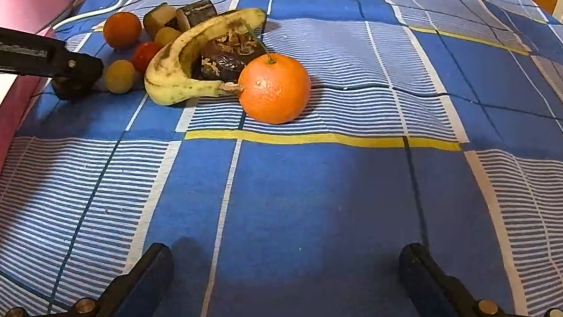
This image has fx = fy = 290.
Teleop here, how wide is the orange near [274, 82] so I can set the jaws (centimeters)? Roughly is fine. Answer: about 4 cm
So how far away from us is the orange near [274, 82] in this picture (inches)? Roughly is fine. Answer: about 6 in
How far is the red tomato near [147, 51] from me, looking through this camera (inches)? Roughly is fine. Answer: about 7 in
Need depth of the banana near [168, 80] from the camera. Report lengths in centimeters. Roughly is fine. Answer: about 16 cm
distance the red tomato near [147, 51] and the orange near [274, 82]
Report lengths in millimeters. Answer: about 117 mm
